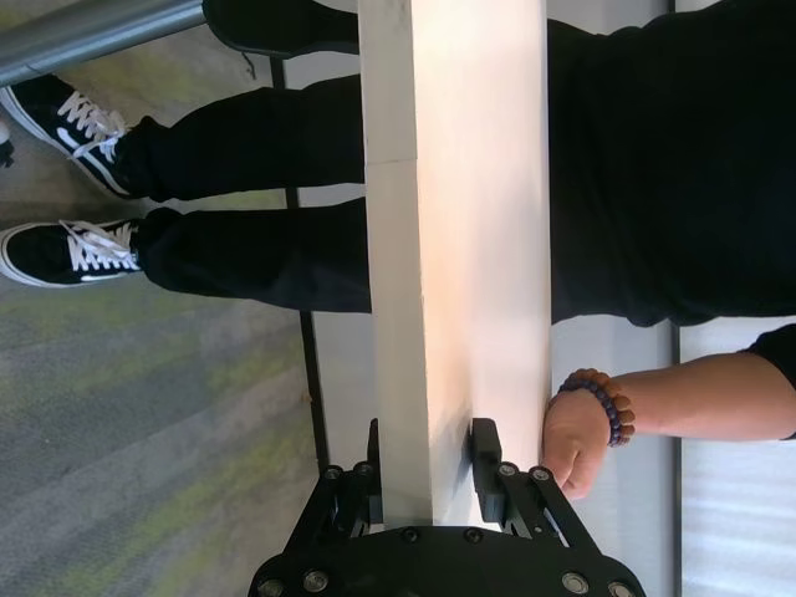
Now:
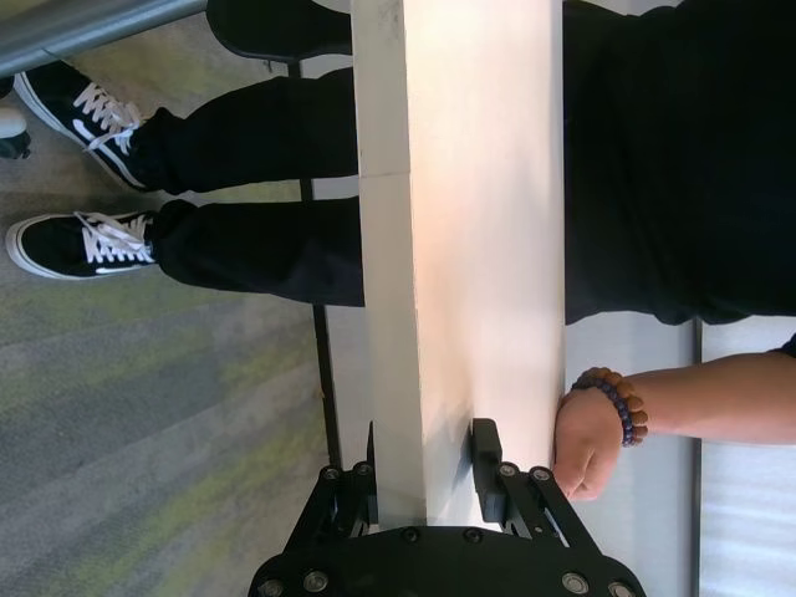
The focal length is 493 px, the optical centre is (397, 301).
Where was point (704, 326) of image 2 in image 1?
[680, 328]
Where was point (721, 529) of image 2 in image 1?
[702, 523]
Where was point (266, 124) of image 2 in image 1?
[250, 133]
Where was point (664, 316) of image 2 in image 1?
[636, 319]
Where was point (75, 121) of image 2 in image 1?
[59, 129]
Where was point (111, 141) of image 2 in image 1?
[96, 149]
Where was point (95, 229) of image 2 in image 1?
[80, 237]
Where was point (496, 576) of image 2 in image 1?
on the gripper
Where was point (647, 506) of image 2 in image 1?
[630, 503]
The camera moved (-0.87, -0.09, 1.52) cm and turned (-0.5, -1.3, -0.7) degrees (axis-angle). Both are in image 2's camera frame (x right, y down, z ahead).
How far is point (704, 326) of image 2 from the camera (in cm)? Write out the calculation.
Same point in image 1: (680, 328)
Lens distortion: small
Corrected for the turn = (680, 328) rotated by (0.5, 1.3, 0.7) degrees = (695, 328)
Shift in x = 695 - 704 = -9 px, too small to triangulate
Depth ≈ 107.4 cm
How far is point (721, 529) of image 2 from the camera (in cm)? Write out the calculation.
Same point in image 1: (702, 523)
Lens distortion: small
Corrected for the turn = (702, 523) rotated by (0.5, 1.3, 0.7) degrees = (714, 525)
Shift in x = 714 - 721 = -7 px, too small to triangulate
Depth ≈ 111.4 cm
